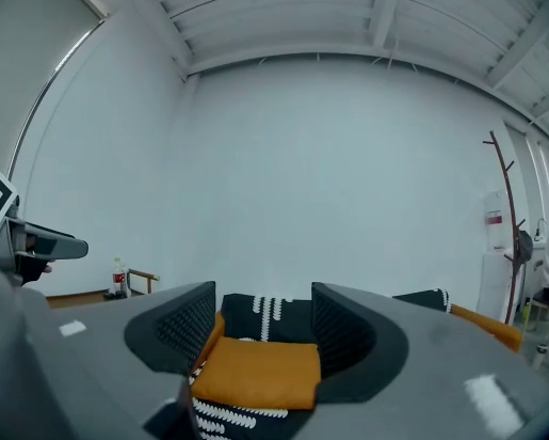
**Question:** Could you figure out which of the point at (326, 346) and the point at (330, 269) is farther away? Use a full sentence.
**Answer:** Of the two, the point at (326, 346) and the point at (330, 269), the farther is the point at (330, 269).

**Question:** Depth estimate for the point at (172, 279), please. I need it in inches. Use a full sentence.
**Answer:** The distance between the lens and the point at (172, 279) is 42.9 inches.

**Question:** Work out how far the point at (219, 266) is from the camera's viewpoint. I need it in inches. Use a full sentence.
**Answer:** The point at (219, 266) lies at roughly 41.5 inches from the camera.

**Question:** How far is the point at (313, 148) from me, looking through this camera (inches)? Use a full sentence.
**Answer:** The camera's distance to the point at (313, 148) comes out to 41.2 inches.

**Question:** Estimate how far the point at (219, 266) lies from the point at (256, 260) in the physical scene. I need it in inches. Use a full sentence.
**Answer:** Measured point to point, the point at (256, 260) and the point at (219, 266) are 10.6 inches apart.

